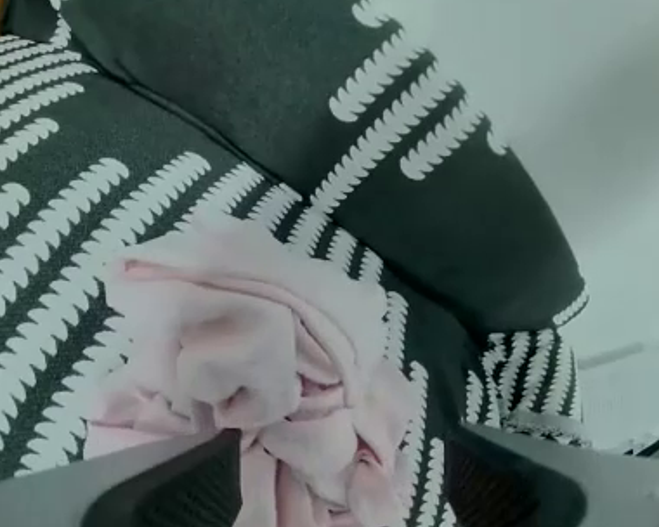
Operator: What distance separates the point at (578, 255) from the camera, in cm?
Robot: 46.7
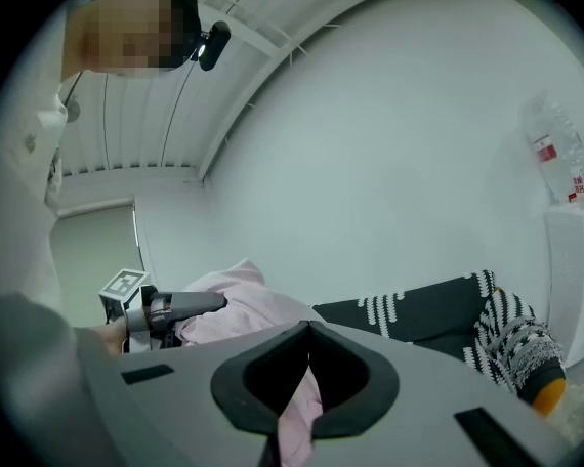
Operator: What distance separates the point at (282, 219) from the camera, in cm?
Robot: 133.6
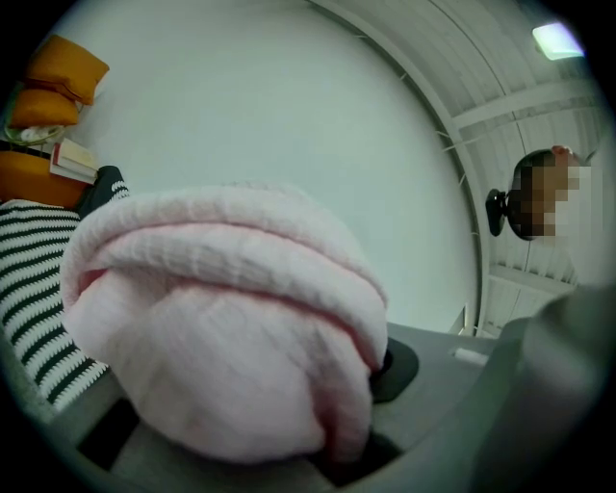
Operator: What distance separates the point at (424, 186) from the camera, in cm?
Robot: 88.4
